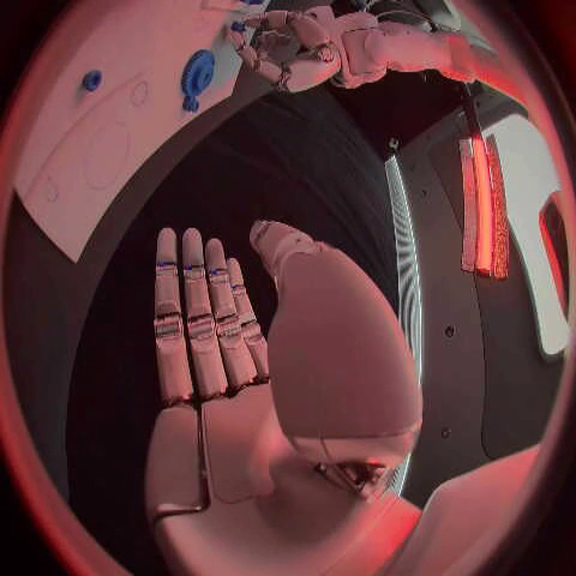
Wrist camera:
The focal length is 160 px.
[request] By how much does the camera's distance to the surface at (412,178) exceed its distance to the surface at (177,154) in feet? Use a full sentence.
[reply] From the camera, the surface at (412,178) is more distant than the surface at (177,154) by 5.4 feet.
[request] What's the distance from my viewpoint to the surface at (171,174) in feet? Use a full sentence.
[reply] Looking through the camera, the surface at (171,174) is about 0.8 feet away.
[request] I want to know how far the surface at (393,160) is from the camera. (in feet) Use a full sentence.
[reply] The surface at (393,160) sits 7.6 feet from the camera.
